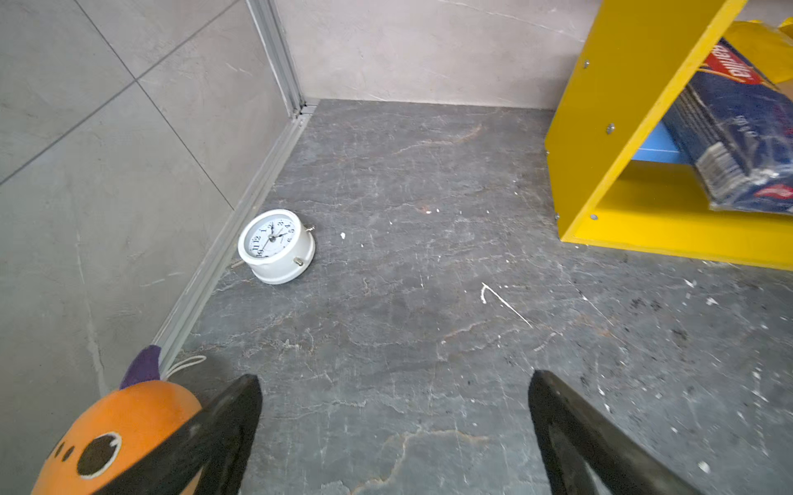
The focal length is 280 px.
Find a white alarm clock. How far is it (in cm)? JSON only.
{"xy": [276, 243], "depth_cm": 35.4}
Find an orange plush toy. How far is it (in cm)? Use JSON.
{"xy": [136, 416], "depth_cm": 20.8}
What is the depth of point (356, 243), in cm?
39.1
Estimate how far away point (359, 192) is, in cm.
44.7
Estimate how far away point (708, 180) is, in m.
0.212
